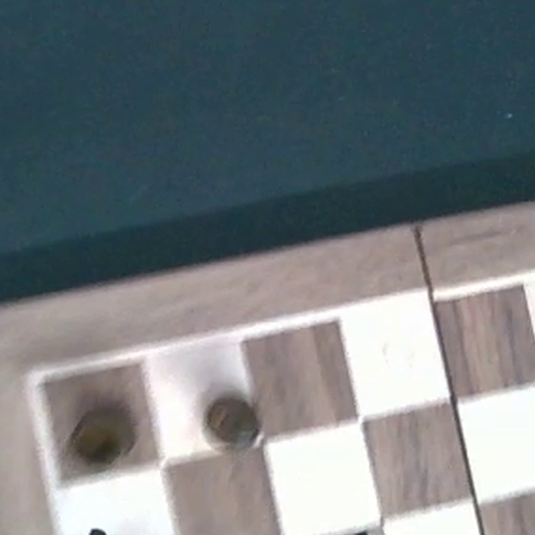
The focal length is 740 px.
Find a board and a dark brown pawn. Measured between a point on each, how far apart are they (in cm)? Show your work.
Board: pixel (458, 379), depth ≈ 22.1 cm
Dark brown pawn: pixel (232, 424), depth ≈ 21.1 cm
Gap across the image ≈ 6.9 cm
Depth gap = 22.1 − 21.1 = 1.0 cm
Total distance = √(gap across the image² + depth gap²) = √(6.9² + 1.0²) = 7.0 cm
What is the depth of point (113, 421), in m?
0.211
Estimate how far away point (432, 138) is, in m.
0.251
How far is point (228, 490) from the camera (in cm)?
21.4
